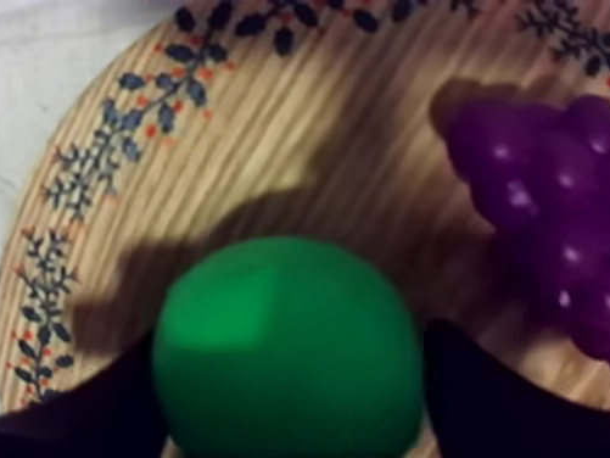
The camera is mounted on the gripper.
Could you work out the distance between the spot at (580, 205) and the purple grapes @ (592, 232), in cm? ~0.6 cm
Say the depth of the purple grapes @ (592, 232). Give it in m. ~0.082 m
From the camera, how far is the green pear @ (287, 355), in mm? ~85 mm
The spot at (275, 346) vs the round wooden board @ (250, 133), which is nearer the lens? the spot at (275, 346)
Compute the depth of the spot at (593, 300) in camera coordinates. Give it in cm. ~8.8 cm
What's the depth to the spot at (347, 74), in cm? ~11.9 cm
